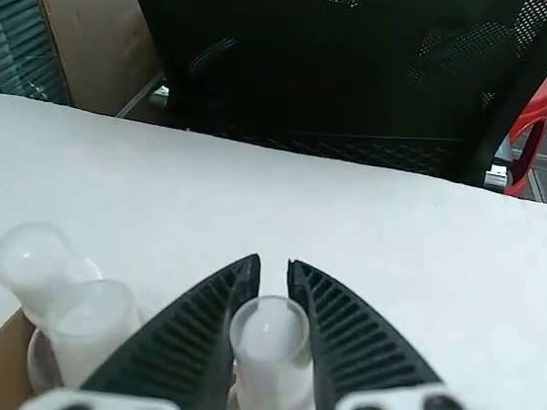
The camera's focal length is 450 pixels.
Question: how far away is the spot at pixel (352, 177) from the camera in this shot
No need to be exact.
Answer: 38cm

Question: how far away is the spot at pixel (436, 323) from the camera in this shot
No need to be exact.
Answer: 28cm

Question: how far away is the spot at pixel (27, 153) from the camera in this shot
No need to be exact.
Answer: 39cm

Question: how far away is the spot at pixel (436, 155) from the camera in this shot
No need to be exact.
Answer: 52cm

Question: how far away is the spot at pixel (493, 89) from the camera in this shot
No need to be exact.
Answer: 44cm

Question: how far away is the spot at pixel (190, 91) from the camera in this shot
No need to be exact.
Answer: 55cm

